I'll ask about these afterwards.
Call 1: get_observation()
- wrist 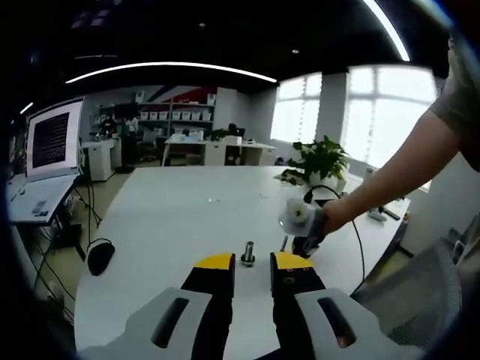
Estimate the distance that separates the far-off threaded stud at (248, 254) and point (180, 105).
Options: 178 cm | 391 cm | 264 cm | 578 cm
578 cm
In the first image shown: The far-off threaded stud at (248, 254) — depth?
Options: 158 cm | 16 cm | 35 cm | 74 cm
35 cm
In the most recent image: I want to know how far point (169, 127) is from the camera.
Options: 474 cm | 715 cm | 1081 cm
474 cm
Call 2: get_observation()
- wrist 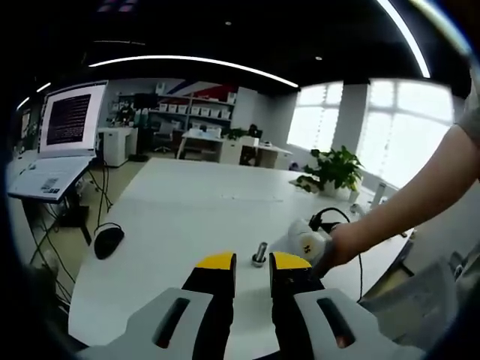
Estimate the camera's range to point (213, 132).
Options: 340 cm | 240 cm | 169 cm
340 cm
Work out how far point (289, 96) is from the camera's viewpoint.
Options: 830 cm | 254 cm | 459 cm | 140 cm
459 cm
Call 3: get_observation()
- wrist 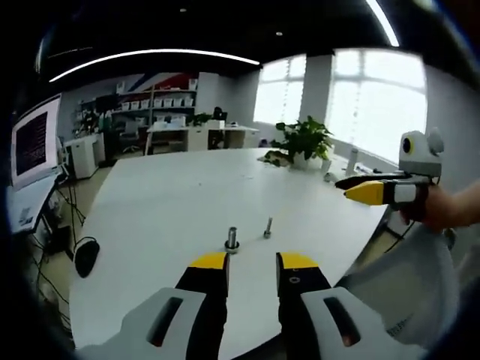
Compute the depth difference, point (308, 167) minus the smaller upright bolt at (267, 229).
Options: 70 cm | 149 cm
70 cm
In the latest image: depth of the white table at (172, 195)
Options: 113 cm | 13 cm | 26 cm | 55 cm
55 cm
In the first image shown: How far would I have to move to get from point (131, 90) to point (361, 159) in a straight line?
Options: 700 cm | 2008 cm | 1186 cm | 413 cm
700 cm
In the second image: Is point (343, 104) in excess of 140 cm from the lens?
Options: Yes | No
Yes
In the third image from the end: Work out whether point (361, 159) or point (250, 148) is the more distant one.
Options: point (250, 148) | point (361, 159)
point (250, 148)
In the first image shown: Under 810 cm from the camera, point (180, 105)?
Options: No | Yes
Yes
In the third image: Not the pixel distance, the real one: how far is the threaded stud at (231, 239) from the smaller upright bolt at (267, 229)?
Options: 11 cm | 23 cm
11 cm
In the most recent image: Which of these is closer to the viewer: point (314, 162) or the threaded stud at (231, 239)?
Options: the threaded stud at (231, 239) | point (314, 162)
the threaded stud at (231, 239)
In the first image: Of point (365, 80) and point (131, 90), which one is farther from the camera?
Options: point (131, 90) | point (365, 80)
point (131, 90)
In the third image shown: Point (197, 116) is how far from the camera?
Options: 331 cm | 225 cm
331 cm
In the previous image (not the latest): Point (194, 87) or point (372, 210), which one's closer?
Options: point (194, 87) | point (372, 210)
point (372, 210)
